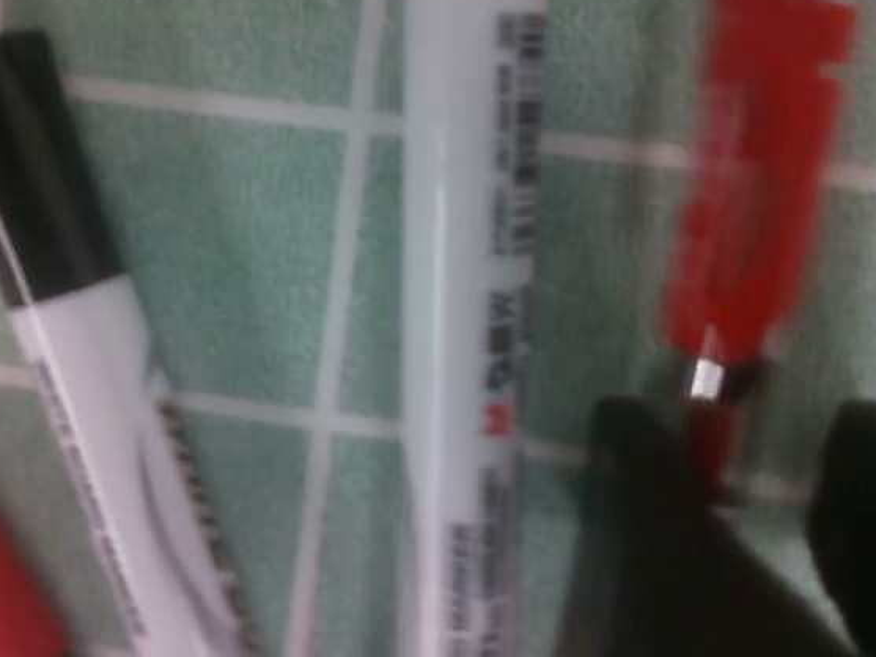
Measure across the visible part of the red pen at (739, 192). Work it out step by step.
Physical span ≈ 1.5 cm
Opposite edges: (693, 183), (816, 207)
Span in pixels = √((816 − 693)² + (207 − 183)²) = 125 px
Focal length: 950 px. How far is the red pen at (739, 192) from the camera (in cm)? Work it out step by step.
Distance from the camera = focal length × physical span ÷ span in pixels = 950 × 1.5 ÷ 125 = 11.4 cm
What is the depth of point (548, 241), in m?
0.12
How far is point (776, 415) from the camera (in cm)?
12.4
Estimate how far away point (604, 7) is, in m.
0.12
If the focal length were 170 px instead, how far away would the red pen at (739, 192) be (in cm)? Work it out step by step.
Distance from the camera = focal length × physical span ÷ span in pixels = 170 × 1.5 ÷ 125 = 2.0 cm
